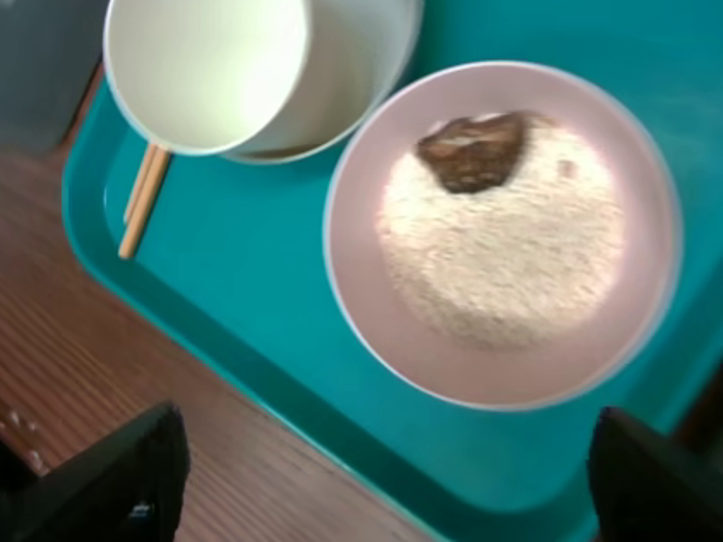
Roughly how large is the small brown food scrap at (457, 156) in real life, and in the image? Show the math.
Actual span ≈ 4.0 cm
Edges: (421, 161), (523, 149)
Span in pixels = √((523 - 421)² + (161 - 149)²) = 103 px
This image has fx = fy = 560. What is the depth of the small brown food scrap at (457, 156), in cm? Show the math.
Distance from the camera = focal length × actual span / span in pixels = 560 × 4.0 / 103 = 21.7 cm
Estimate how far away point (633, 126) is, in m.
0.181
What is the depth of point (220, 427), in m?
0.279
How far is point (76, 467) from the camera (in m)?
0.069
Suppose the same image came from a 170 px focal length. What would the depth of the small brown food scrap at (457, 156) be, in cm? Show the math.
Distance from the camera = focal length × actual span / span in pixels = 170 × 4.0 / 103 = 6.6 cm
